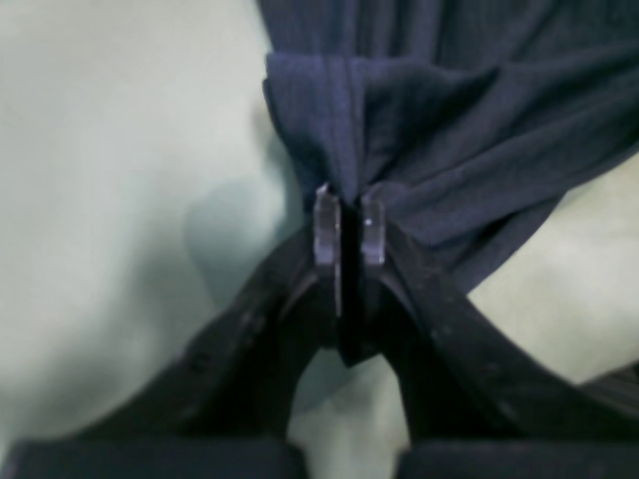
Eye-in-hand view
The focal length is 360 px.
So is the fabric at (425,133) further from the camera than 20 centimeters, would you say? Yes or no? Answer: no
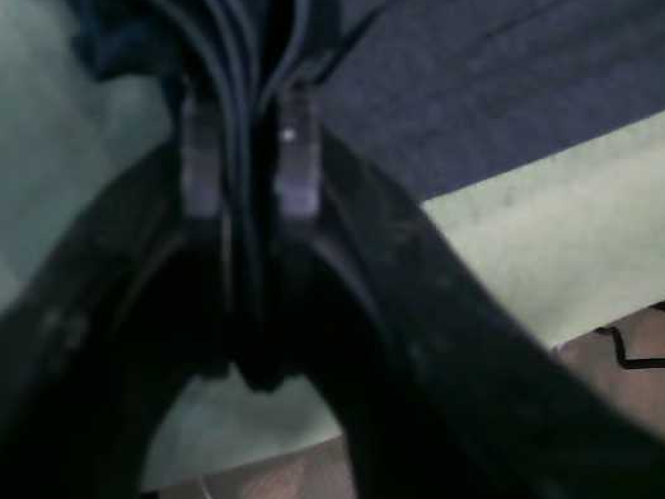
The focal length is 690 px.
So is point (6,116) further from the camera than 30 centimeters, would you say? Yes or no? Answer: no
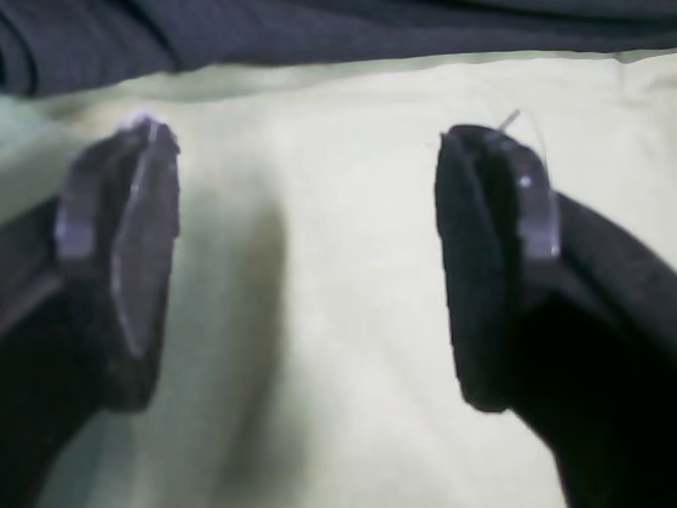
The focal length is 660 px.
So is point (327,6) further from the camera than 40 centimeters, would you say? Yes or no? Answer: no
